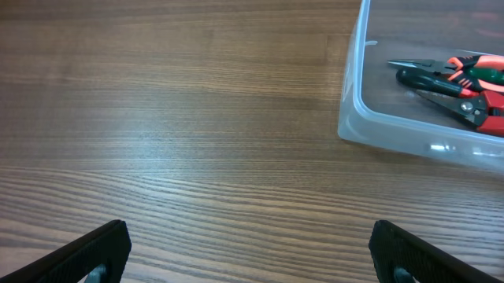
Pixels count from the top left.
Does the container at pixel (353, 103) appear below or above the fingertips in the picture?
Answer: above
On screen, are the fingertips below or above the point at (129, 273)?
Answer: above
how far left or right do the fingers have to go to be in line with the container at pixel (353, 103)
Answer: 9.0 centimetres to the right
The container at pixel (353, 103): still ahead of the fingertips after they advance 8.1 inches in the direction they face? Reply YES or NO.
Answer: NO
